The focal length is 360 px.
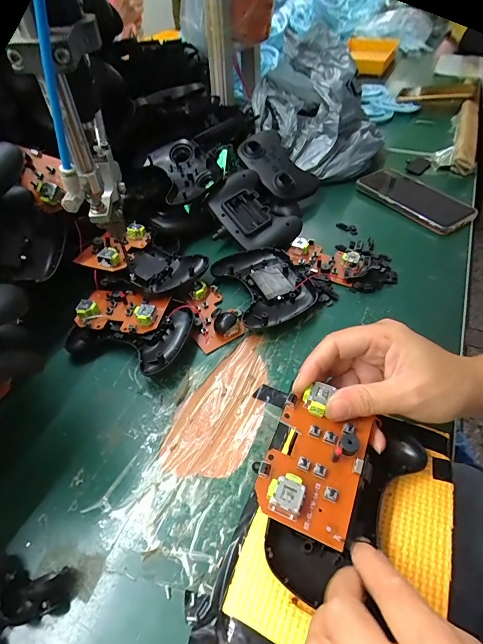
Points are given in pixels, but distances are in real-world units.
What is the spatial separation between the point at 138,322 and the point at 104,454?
0.417 ft

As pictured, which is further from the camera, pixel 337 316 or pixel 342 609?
pixel 337 316

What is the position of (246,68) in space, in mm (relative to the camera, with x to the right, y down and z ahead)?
(10, -486, 694)

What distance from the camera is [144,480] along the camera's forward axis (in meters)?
0.281

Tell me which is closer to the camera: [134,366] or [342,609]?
[342,609]

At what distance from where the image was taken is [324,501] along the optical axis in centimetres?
20.8

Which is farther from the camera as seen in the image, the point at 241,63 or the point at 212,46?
the point at 241,63

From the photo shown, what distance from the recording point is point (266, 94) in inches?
22.33

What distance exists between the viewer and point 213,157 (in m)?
0.487

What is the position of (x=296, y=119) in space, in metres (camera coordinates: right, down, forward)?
(0.085, -0.312, 0.555)

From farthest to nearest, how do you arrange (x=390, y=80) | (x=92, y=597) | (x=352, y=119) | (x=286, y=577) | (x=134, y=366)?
1. (x=390, y=80)
2. (x=352, y=119)
3. (x=134, y=366)
4. (x=92, y=597)
5. (x=286, y=577)

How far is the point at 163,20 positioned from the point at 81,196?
1.306 metres

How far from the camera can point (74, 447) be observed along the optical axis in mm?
301

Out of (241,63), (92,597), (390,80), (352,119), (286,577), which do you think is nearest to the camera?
(286,577)

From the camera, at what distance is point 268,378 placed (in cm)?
34.1

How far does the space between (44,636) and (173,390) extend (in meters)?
0.183

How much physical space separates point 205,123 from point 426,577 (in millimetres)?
624

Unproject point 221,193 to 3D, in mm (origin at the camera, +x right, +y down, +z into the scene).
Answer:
(-26, -167, 469)

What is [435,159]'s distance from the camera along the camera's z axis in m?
0.579

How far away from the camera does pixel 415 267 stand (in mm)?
432

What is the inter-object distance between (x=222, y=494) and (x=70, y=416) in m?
0.153

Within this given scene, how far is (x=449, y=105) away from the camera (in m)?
0.663

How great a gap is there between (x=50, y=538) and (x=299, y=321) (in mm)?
282
